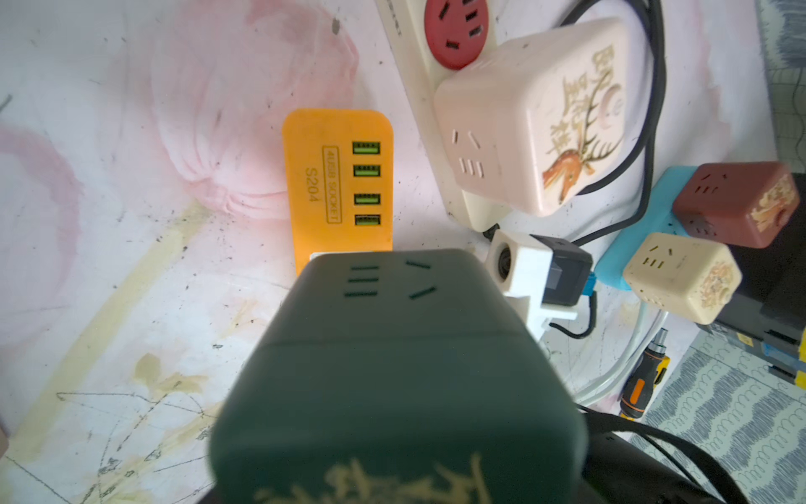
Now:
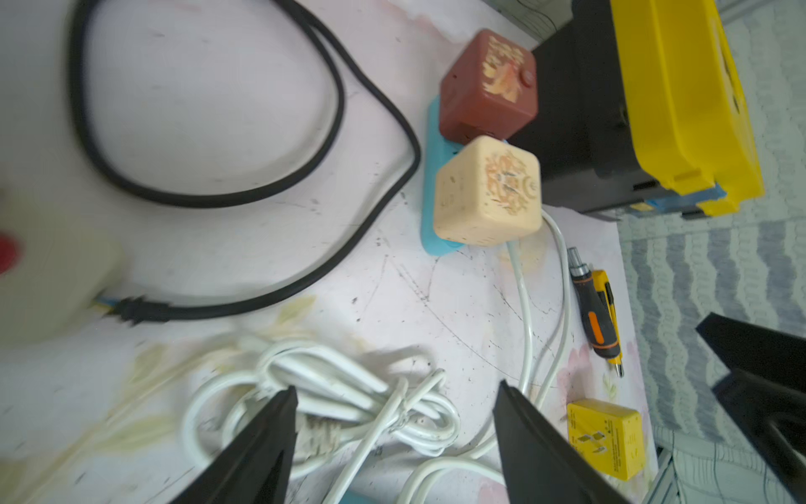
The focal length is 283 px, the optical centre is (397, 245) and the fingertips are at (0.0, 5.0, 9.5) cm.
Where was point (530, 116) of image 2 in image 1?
[760, 246]
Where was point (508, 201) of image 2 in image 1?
[707, 297]
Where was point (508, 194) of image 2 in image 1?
[710, 292]
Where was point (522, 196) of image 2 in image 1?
[715, 298]
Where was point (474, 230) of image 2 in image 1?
[665, 297]
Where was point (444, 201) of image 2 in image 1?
[650, 260]
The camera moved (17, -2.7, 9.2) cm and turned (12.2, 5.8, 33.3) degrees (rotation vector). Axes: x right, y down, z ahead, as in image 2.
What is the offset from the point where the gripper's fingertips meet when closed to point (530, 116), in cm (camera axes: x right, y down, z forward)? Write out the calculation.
In image 1: (760, 246)
Lens distortion: small
Corrected for the turn = (760, 246) rotated by (-12.2, -5.8, -33.3) degrees = (647, 135)
Shift in x = 647 − 530 = 117 px
Pixels from centre = 647 − 397 = 250 px
Depth = (focal length × move right − pixels from centre × move ahead) / shift = (283 × 17 − 250 × 9.2) / 117 = (4811 − 2300) / 117 = 2511 / 117 = 21.5 cm
Right of the camera ≈ 10.1 cm
Down from the camera ≈ -9.2 cm
Offset = (right, down, depth) − fingertips = (10.1, -9.2, 21.5) − (0.0, 5.0, 9.5) = (10.1, -14.2, 12.0) cm
Between the fingers? no
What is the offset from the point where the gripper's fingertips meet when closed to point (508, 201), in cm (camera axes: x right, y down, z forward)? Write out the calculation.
In image 1: (707, 297)
Lens distortion: small
Corrected for the turn = (707, 297) rotated by (-12.2, -5.8, -33.3) degrees = (646, 192)
Shift in x = 646 − 508 = 138 px
Pixels from centre = 646 − 397 = 249 px
Depth = (focal length × move right − pixels from centre × move ahead) / shift = (283 × 17 − 249 × 9.2) / 138 = (4811 − 2290.8) / 138 = 2520.2 / 138 = 18.3 cm
Right of the camera = (x − centre x) × depth / focal length = (508 − 397) × 18.3 / 283 = 7.2 cm
Down from the camera = (y − centre y) × depth / focal length = (201 − 245) × 18.3 / 283 = -2.8 cm
Offset = (right, down, depth) − fingertips = (7.2, -2.8, 18.3) − (0.0, 5.0, 9.5) = (7.2, -7.8, 8.8) cm
Between the fingers? no
